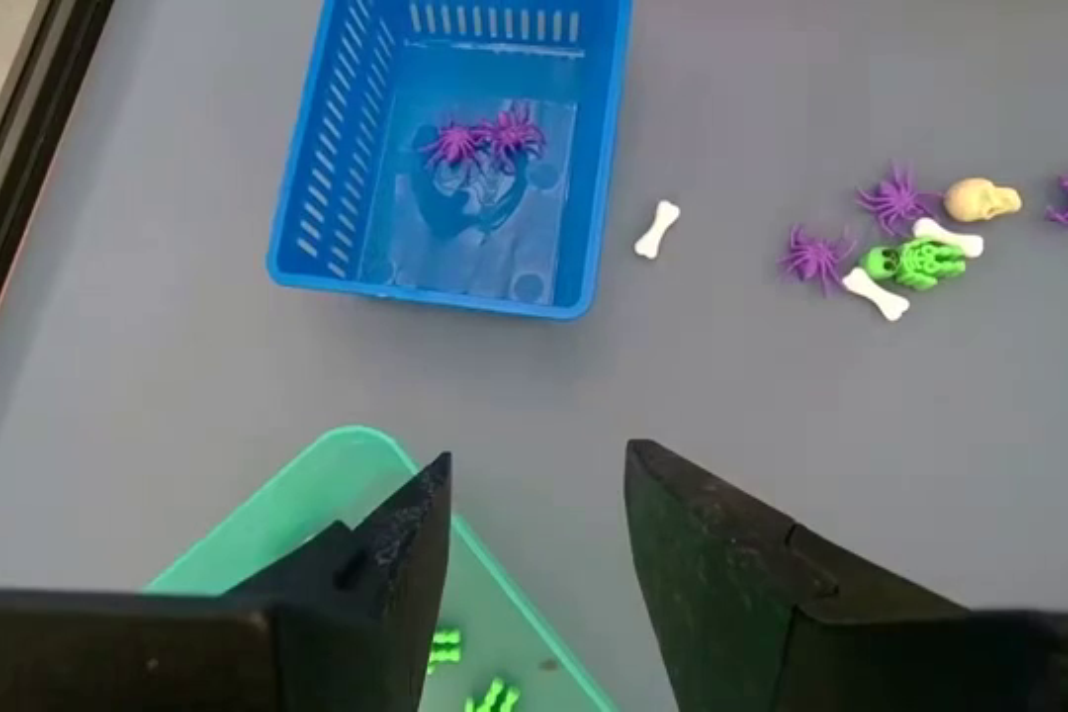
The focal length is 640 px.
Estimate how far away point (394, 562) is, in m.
0.064
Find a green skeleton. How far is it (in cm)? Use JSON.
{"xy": [918, 264], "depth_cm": 24.2}
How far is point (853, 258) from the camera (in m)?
0.254
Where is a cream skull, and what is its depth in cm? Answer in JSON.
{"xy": [979, 200], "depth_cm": 24.3}
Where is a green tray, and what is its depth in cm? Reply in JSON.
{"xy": [513, 649], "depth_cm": 24.2}
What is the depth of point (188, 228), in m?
0.290
